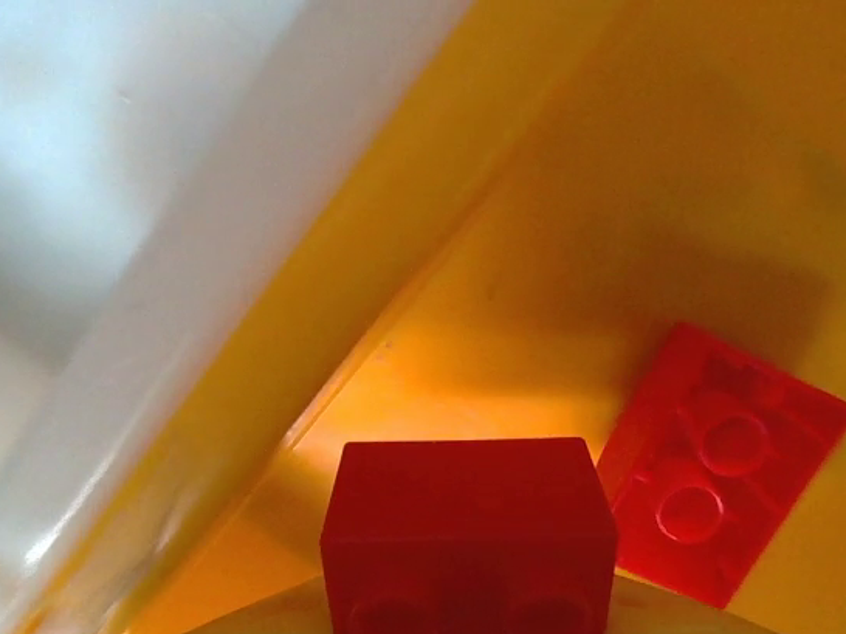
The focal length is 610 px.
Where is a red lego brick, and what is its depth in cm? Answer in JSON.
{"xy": [470, 551], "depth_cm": 6.3}
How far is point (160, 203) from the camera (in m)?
0.129
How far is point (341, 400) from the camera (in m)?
0.137
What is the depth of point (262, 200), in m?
0.127
